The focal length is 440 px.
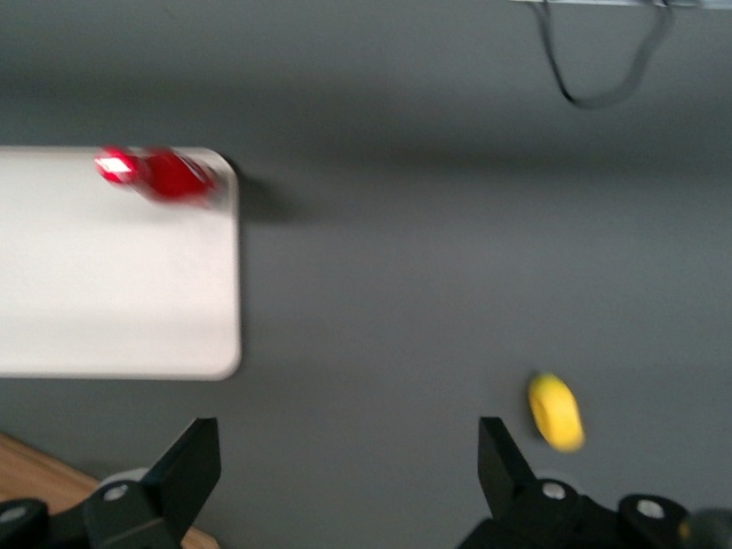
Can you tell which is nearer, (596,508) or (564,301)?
(596,508)

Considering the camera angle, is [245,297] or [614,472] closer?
[245,297]

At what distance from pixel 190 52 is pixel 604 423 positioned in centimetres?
66.7

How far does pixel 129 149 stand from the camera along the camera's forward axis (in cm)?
50.1

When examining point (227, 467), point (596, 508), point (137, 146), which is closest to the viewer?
point (596, 508)

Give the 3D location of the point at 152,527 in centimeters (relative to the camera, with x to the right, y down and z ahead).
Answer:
(-3.9, 4.5, 7.8)

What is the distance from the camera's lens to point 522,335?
0.537 meters

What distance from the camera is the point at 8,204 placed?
0.504 meters

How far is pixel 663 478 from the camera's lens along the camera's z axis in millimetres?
561

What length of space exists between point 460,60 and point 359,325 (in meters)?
0.329

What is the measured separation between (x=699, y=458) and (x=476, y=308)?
0.354 m

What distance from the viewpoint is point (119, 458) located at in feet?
1.762

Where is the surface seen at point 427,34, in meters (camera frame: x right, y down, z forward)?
(0.064, -0.273, 0.497)

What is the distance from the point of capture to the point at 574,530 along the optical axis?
8.5 centimetres

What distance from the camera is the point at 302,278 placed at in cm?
52.2

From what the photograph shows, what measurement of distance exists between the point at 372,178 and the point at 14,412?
0.516 meters

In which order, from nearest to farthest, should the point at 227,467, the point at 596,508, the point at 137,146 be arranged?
the point at 596,508, the point at 137,146, the point at 227,467

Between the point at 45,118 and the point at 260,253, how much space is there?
285 mm

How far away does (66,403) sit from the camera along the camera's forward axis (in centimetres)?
53.0

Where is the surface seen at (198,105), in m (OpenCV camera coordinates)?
(-0.197, -0.193, 0.499)

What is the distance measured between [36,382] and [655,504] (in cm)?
64.2

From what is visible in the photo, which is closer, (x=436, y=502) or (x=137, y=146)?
(x=137, y=146)

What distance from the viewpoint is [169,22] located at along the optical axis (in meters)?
0.488
